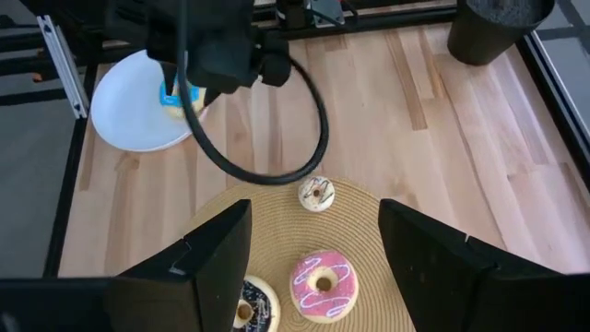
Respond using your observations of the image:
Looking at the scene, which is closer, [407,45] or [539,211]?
[539,211]

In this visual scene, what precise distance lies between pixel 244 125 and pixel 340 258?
0.24 metres

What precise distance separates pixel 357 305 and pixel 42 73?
633 mm

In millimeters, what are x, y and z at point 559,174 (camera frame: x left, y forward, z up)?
(-364, 408, -14)

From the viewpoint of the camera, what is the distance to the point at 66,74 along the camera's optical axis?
18.36 inches

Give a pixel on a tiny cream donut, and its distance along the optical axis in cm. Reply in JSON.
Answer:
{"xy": [316, 193], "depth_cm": 40.9}

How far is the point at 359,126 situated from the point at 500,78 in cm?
24.1

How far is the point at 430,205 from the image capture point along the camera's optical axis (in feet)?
1.32

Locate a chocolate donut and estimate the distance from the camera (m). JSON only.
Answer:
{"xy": [246, 309], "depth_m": 0.351}

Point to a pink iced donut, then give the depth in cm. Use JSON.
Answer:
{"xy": [322, 283], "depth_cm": 35.9}

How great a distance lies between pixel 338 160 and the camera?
43.7 cm

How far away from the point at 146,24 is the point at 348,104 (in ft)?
0.98

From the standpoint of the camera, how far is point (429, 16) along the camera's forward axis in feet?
1.68

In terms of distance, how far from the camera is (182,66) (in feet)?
0.80

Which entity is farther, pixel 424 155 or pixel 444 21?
pixel 444 21

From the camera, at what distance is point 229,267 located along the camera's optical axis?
2.92 inches

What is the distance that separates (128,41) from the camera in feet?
0.88

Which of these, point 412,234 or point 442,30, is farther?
point 442,30

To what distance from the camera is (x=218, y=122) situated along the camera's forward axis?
0.47 meters

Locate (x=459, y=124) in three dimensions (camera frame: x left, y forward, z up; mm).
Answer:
(-247, 446, 59)

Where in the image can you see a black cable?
[323,129]
